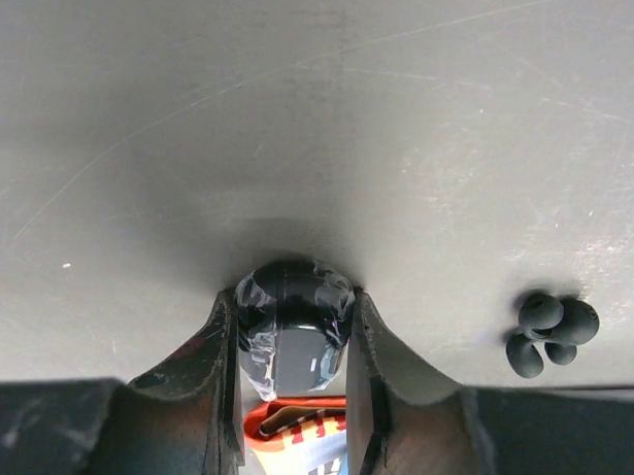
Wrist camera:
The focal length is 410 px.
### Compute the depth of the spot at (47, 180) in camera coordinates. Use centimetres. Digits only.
11.0

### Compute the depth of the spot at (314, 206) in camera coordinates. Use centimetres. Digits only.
11.8

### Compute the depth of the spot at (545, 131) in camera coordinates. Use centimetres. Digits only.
10.0

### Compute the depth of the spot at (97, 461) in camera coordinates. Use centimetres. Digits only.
3.0

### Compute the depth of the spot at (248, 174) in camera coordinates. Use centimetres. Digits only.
10.9

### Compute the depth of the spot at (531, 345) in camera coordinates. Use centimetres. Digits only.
16.4

